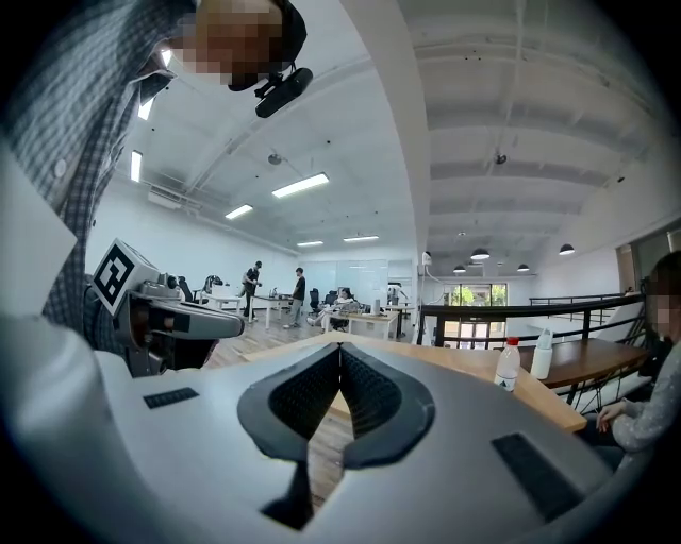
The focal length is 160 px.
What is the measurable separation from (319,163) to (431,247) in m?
5.357

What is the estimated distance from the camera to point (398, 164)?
2.867 meters

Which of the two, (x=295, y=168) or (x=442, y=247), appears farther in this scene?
(x=442, y=247)

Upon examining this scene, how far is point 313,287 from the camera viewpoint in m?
6.299

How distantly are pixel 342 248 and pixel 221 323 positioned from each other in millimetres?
6246

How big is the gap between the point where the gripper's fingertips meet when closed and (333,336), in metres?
1.114

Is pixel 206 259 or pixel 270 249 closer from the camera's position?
pixel 206 259

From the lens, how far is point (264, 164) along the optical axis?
2992mm

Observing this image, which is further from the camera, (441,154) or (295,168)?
(295,168)

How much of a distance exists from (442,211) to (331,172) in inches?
132.76

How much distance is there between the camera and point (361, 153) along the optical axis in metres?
2.713

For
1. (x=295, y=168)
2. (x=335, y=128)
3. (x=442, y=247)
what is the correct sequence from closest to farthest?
(x=335, y=128)
(x=295, y=168)
(x=442, y=247)

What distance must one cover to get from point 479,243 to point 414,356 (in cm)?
653.8

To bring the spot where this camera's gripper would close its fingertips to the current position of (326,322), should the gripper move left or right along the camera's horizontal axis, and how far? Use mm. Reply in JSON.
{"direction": "left", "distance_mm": 259}

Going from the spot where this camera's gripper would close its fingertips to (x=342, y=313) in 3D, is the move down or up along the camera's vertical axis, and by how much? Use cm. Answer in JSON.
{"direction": "down", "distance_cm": 61.9}

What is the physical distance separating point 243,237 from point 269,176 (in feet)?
9.980

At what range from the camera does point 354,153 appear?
2721 mm

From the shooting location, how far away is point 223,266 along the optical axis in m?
4.829

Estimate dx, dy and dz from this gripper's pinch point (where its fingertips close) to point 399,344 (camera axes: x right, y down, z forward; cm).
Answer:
(39.0, 46.3, 87.5)

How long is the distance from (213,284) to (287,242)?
4122mm

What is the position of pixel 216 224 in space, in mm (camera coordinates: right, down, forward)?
(-4052, -1388, 4352)

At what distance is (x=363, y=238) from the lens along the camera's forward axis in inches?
203.34

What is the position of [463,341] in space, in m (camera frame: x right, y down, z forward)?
(0.915, 0.560, 0.984)

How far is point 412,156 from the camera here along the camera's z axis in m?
1.089

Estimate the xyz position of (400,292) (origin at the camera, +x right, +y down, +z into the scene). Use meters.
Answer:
(2.102, 0.904, 5.551)

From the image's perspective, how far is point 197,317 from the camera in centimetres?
12.7

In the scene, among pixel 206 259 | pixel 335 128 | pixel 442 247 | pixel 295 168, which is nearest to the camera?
pixel 335 128
